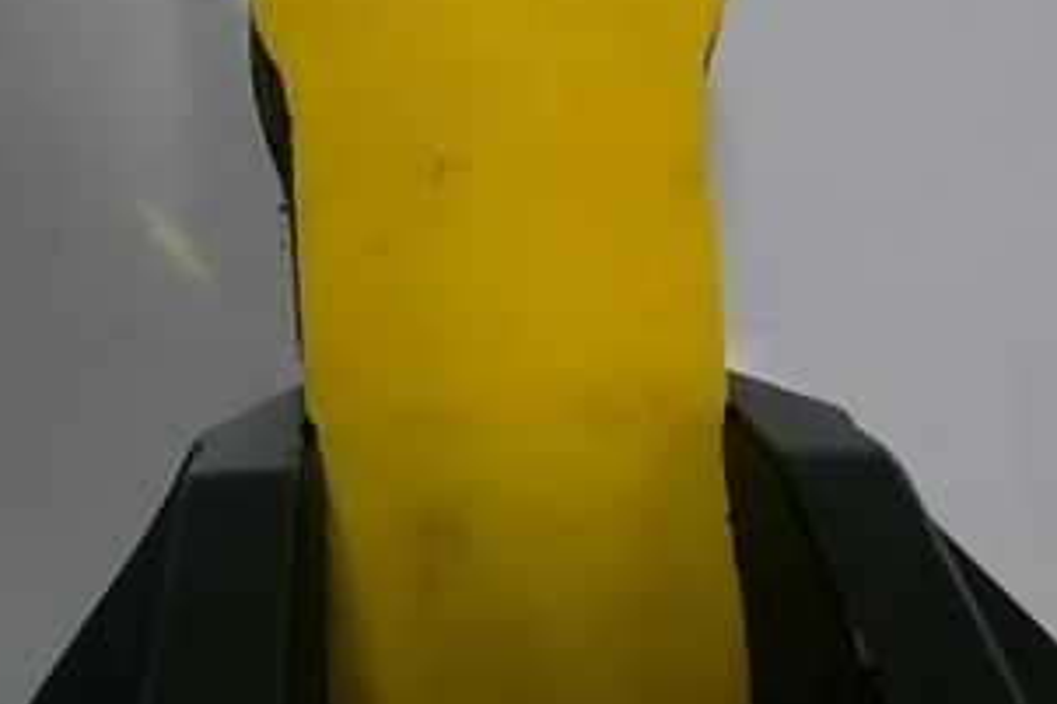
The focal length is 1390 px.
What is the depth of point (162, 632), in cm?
6.9
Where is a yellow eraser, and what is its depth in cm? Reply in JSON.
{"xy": [484, 50], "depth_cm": 9.4}
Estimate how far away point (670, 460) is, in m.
0.086
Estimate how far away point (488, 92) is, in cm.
9.3
